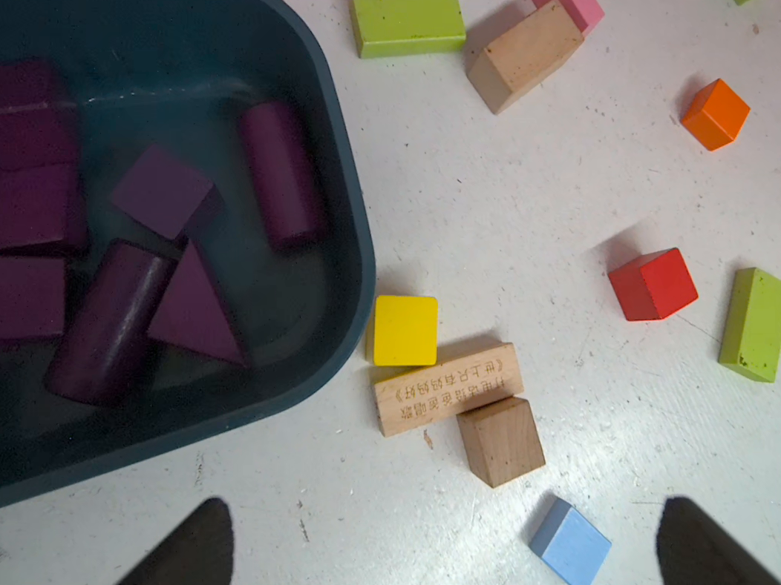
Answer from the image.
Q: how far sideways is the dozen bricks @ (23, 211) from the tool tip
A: Something like 6.7 inches left.
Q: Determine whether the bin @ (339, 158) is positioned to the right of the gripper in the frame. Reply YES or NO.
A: NO.
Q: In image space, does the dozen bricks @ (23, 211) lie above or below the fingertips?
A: The dozen bricks @ (23, 211) appears above the fingertips in the picture.
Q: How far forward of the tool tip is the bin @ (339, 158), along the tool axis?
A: Close to 5.0 inches.
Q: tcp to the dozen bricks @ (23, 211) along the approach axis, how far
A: 4.8 inches along the approach axis.
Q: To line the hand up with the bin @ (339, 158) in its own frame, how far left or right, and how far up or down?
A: Shift 1.6 inches left and 1.1 inches up.
